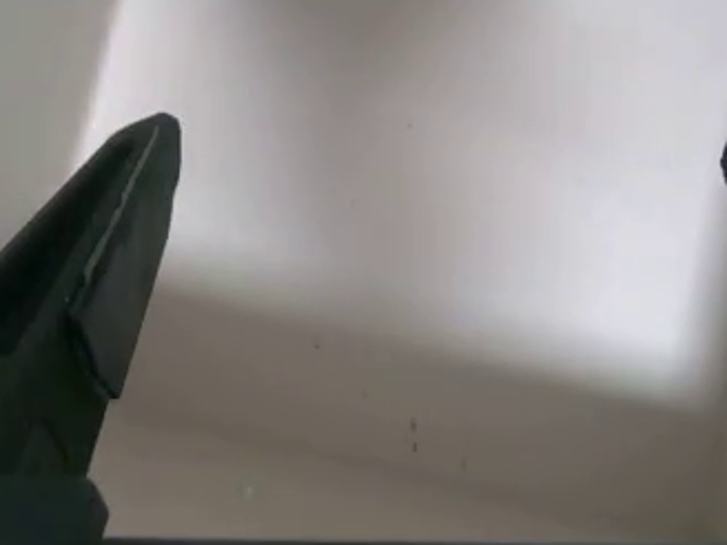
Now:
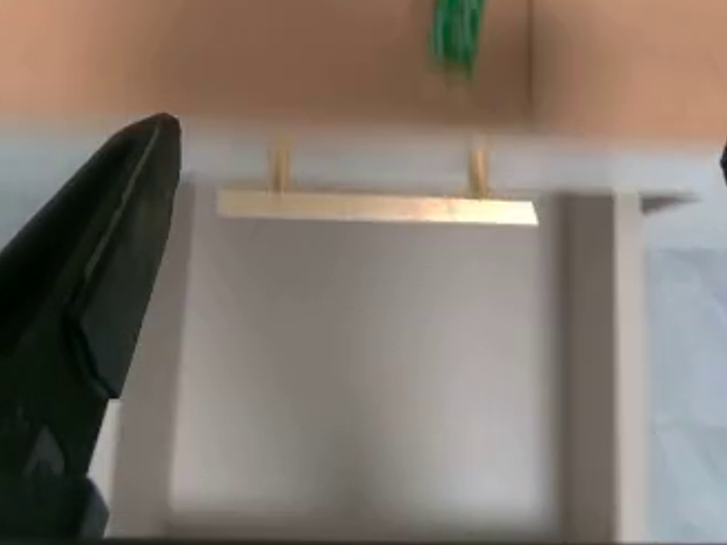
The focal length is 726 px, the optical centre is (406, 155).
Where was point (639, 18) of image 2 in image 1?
out of view
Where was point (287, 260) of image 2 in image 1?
out of view
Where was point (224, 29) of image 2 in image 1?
out of view
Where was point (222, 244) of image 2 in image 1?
out of view
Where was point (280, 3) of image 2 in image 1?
out of view
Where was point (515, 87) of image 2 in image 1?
out of view
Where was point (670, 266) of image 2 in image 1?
out of view
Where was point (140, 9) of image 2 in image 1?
out of view
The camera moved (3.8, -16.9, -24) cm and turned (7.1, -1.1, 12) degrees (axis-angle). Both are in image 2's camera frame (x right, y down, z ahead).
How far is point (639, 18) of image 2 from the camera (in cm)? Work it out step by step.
Match in image 1: out of view, so can't triangulate
Depth: about 21.9 cm
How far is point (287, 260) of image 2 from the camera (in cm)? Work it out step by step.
Match in image 1: out of view, so can't triangulate
Depth: about 58.3 cm
